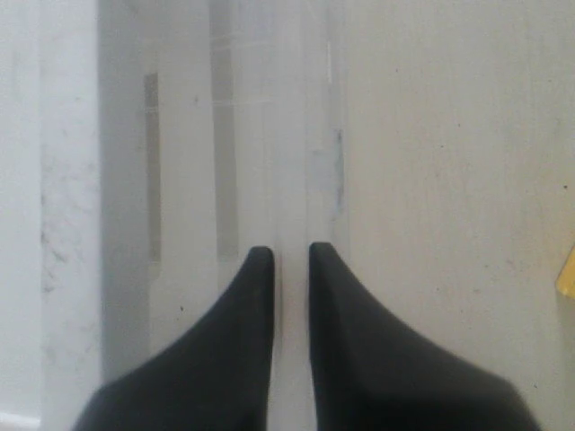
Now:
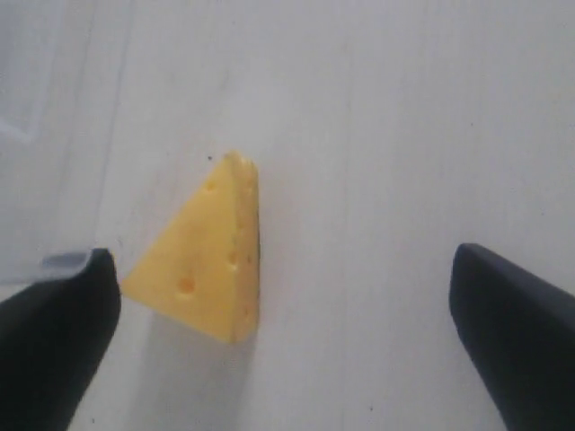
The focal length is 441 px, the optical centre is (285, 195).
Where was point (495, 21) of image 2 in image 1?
out of view
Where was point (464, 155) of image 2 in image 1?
out of view
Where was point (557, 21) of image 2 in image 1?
out of view
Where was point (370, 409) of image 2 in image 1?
out of view
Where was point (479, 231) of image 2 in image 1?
out of view
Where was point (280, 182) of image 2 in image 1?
out of view
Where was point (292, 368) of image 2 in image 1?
out of view
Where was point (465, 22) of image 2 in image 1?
out of view
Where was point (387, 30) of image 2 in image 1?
out of view
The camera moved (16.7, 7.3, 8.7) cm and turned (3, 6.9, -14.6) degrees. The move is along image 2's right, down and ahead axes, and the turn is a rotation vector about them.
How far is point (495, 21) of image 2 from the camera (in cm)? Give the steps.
Same point in image 1: out of view, so can't triangulate
Depth ≈ 19.1 cm
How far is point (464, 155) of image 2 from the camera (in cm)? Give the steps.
Same point in image 1: out of view, so can't triangulate
Depth ≈ 18.3 cm
